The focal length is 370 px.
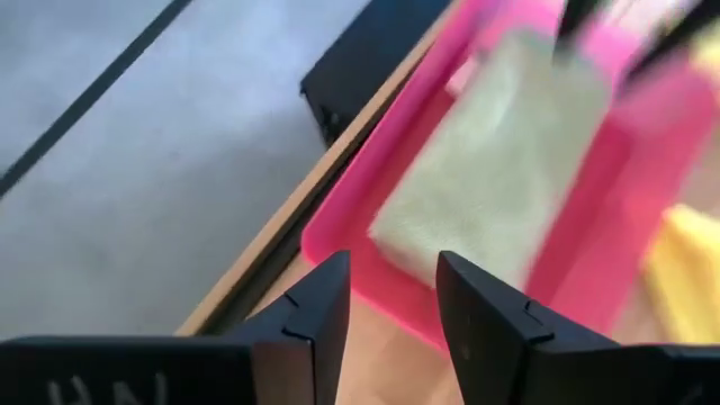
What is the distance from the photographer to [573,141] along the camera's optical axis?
0.257m

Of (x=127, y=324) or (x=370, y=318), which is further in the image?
(x=127, y=324)

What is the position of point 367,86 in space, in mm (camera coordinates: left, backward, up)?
(-8, -725, 239)

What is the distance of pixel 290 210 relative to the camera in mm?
300

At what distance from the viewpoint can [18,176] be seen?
1340mm

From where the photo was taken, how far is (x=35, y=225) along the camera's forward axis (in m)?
1.269

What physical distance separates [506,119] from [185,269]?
115.9cm

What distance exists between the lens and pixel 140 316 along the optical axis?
1.135 meters

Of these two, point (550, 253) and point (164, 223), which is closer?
point (550, 253)

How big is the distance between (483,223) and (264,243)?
169 millimetres

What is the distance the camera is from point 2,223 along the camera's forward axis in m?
1.286

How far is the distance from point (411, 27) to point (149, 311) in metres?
1.111

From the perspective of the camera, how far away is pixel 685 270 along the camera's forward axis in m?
0.267

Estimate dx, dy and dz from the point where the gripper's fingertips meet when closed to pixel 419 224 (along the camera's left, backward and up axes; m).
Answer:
(-0.026, -0.128, 0.007)

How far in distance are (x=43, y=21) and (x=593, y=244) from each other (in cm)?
216.0

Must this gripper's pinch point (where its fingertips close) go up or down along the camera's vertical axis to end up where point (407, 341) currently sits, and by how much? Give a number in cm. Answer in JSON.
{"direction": "down", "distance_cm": 8.4}

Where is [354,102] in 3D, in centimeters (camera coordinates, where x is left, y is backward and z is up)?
(1.7, -72.2, 20.4)

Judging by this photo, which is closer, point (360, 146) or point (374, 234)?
point (374, 234)

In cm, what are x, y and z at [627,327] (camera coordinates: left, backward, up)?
(-19.4, -26.5, -9.0)

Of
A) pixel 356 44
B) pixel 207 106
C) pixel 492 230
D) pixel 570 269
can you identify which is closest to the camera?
pixel 492 230

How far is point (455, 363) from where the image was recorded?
3.56 inches

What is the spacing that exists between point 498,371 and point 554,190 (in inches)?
8.60

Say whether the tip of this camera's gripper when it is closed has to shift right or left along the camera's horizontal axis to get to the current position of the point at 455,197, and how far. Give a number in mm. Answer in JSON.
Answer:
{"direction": "right", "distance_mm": 51}

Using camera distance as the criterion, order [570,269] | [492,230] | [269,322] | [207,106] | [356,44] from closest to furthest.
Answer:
[269,322] < [492,230] < [570,269] < [356,44] < [207,106]

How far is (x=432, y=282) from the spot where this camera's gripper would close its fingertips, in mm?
157

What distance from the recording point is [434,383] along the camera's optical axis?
0.268 m

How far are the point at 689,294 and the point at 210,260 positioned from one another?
1160 mm
